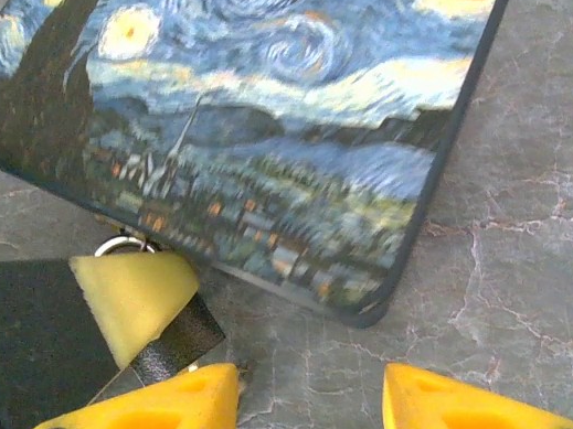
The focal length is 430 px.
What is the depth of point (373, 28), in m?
0.132
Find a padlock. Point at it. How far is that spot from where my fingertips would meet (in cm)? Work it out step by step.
Where the fingertips would meet: pixel (312, 384), depth ≈ 9.3 cm
Padlock: pixel (180, 343), depth ≈ 15.4 cm
Forward = object depth − fingertip depth = 15.4 − 9.3 = 6.1 cm
Right of the fingertips ≈ -4.7 cm
Down from the fingertips ≈ 0.8 cm
Total distance = √(forward² + right² + down²) = √(6.1² + (-4.7)² + 0.8²) = 7.7 cm
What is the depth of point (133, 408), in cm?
7.1
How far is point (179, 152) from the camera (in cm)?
13.0
